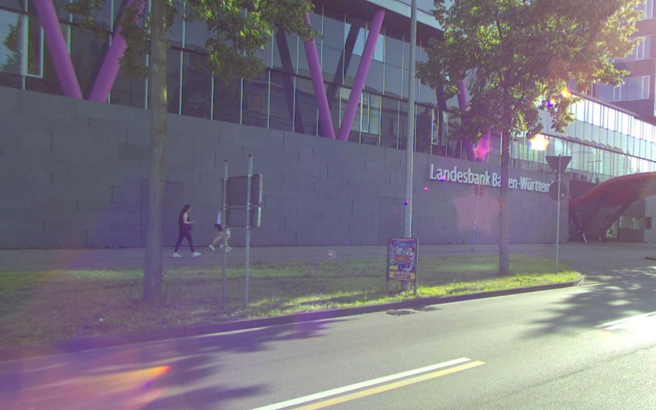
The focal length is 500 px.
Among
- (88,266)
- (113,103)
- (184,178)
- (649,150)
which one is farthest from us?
(649,150)

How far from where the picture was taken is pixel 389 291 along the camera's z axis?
10384mm

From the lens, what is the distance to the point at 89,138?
701 inches

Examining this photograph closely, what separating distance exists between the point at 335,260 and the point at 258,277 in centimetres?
428

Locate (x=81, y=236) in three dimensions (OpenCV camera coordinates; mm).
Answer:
(-8349, 1040, 17607)

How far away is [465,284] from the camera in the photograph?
11452 mm

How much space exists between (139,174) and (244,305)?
1201cm

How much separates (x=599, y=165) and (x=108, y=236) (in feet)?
127

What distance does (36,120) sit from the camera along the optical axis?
16.9 metres

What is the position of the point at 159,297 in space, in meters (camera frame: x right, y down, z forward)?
(-2.74, 1.46, 8.33)

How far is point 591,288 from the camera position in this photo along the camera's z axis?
39.0 feet

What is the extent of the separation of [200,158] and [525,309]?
14534 mm

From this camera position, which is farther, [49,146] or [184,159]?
[184,159]

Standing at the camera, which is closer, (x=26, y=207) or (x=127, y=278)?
(x=127, y=278)

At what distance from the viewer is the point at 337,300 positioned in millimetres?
9177

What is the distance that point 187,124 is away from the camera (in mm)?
19723

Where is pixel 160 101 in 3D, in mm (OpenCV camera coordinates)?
(-2724, -1628, 8493)

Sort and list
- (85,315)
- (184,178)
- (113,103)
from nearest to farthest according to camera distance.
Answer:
(85,315) → (113,103) → (184,178)

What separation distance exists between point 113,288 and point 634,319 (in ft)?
31.3

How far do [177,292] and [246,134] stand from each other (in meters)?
13.0

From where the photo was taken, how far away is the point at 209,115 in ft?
72.9

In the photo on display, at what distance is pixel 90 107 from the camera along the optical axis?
702 inches
